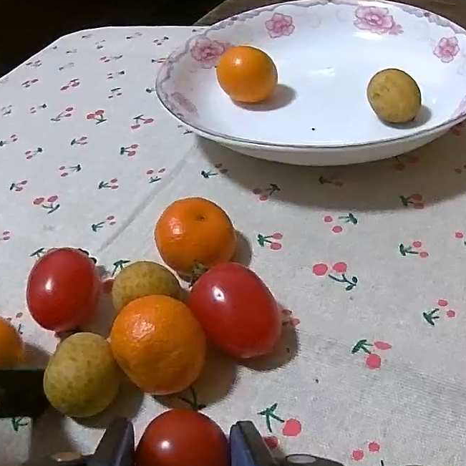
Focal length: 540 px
### When the wrist drifts right in the image from above the red tomato at (240, 317), is it going away from or toward the tan round fruit at (81, 375)?
Away from

### Shifting my gaze from the tan round fruit at (81, 375) to the red tomato at (240, 317) in this shot, do my eyes move right or left?
Right

